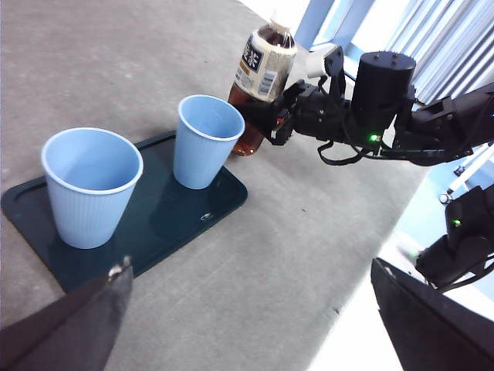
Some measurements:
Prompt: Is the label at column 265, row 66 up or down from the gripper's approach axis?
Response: up

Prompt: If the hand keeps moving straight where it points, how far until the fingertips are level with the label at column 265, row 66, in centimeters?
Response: 36.0 cm

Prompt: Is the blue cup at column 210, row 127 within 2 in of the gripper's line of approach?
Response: nope

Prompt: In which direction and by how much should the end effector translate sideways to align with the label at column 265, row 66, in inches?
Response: right 0.6 in

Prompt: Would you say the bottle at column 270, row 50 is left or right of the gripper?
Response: right

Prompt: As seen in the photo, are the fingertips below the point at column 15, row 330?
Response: nope

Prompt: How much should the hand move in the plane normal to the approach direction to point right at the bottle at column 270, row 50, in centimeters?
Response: right 2.0 cm, up 7.5 cm

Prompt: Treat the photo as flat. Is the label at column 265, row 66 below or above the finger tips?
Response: above

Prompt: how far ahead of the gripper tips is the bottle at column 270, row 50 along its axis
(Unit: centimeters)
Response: 35.3 cm

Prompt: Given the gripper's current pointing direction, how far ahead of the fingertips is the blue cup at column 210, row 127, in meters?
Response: 0.375 m

